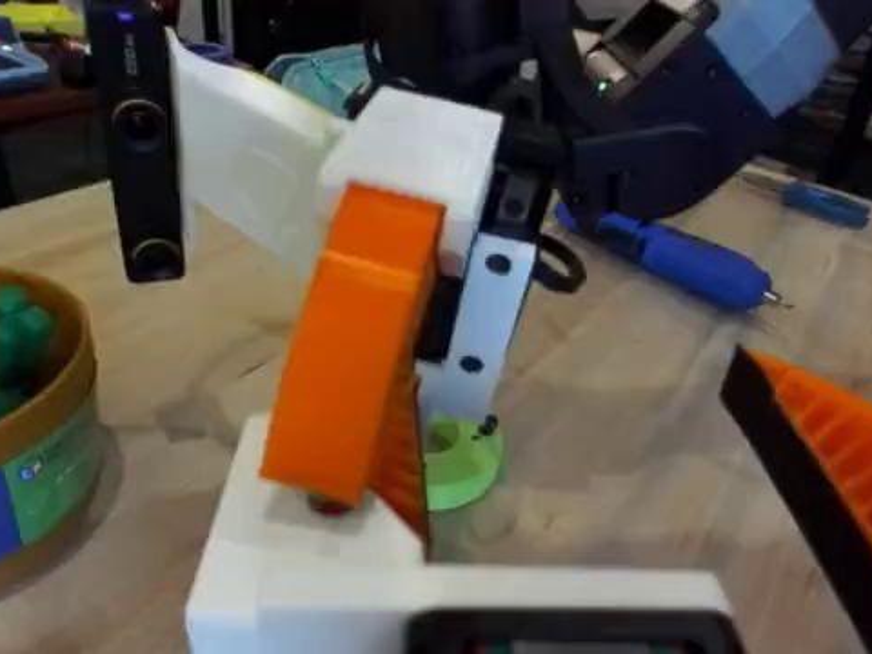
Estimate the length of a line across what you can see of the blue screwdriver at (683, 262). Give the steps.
Physical span: about 4.0 cm
Endpoints: (674, 283), (695, 238)
Span in the image = sqrt((695 - 674)^2 + (283 - 238)^2) = 50 px
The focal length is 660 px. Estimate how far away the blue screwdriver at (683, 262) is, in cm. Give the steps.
Distance from the camera = focal length * physical span / span in the image = 660 * 4.0 / 50 = 52.8 cm
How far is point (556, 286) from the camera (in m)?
0.347
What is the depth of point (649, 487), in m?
0.378
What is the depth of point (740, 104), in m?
0.252
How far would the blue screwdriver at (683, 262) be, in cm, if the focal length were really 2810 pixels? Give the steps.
Distance from the camera = focal length * physical span / span in the image = 2810 * 4.0 / 50 = 224.8 cm
